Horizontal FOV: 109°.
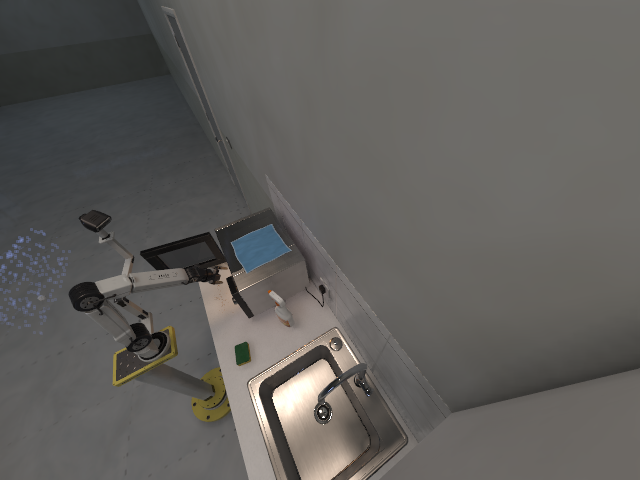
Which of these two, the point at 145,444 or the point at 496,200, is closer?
the point at 496,200

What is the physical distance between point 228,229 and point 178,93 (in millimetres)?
8464

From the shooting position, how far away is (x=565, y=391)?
0.878 ft

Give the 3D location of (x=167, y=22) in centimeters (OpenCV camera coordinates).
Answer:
(-162.8, -232.2, 244.5)

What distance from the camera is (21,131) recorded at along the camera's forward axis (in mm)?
5900

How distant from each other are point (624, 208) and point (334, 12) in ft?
1.413

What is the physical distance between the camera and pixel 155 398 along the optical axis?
6.029 feet

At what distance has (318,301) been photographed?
1.317m

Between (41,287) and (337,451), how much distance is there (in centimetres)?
366.0

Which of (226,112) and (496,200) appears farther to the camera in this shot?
(226,112)

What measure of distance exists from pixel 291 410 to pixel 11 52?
501.22 inches

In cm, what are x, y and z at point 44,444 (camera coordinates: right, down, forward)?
(-203.1, 150.8, 168.8)

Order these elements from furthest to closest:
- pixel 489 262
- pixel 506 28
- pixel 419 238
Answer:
pixel 419 238
pixel 489 262
pixel 506 28

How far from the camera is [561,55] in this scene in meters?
0.175

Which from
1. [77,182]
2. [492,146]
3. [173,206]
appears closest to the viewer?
[492,146]

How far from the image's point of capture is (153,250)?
4.177ft

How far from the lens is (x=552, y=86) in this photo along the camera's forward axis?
0.611 feet

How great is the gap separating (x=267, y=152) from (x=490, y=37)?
974 millimetres

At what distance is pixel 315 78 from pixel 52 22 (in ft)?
40.004

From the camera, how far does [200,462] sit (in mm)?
1573

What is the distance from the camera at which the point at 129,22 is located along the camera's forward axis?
304.08 inches

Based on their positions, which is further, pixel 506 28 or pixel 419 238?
pixel 419 238

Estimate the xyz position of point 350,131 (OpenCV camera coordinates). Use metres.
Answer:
(0.059, -0.212, 0.446)
